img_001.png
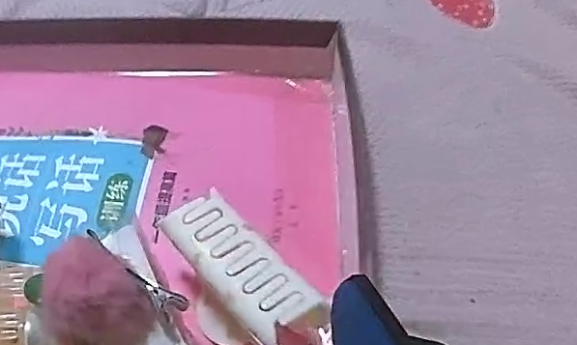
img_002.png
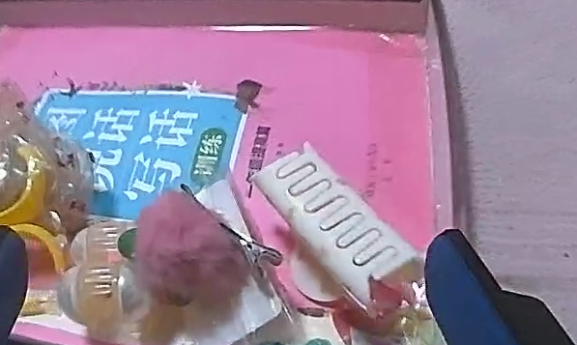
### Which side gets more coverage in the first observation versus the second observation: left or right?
right

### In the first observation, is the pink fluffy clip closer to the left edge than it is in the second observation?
yes

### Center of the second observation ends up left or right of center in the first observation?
left

